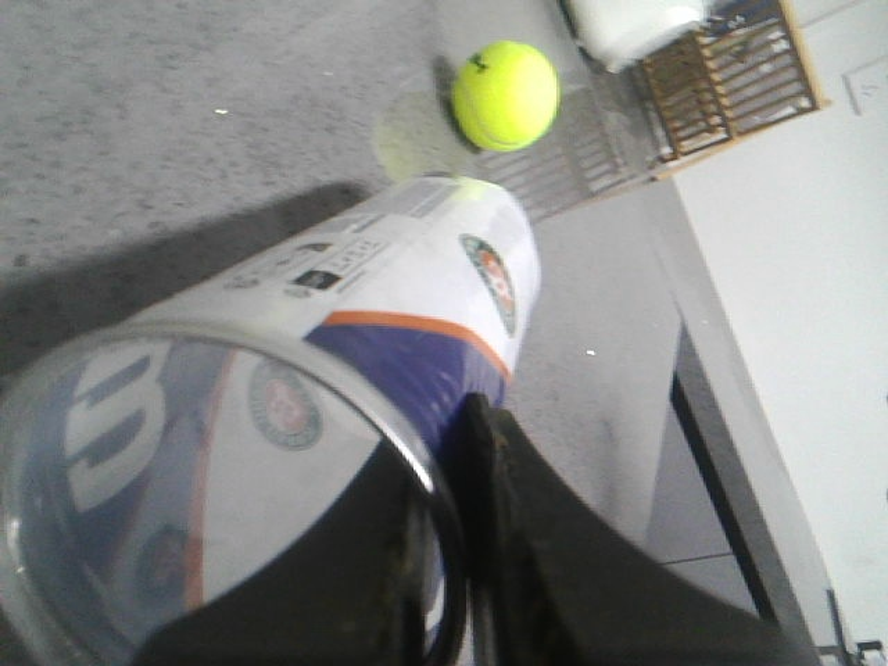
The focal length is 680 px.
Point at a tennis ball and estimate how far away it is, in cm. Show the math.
Pixel: (507, 83)
Edges: (505, 40), (505, 150)
Apparent size = 150 - 40 = 110 px
Actual size ≈ 6.5 cm
Depth = focal length × actual size / apparent size = 680 × 6.5 / 110 = 40.2 cm
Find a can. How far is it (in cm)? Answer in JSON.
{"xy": [186, 437], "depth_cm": 14.8}
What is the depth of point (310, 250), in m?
0.141
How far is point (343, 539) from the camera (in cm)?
7.7
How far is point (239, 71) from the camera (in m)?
0.254
